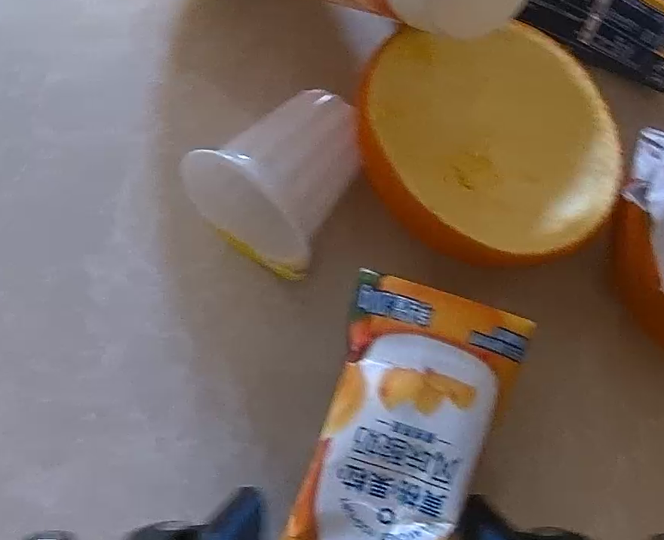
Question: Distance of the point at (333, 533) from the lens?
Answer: approximately 120 mm

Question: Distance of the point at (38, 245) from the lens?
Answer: approximately 176 mm

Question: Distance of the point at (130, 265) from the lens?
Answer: approximately 174 mm

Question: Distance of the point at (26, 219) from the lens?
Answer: approximately 178 mm

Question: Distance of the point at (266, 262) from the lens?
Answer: approximately 168 mm

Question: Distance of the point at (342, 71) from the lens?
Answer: approximately 192 mm

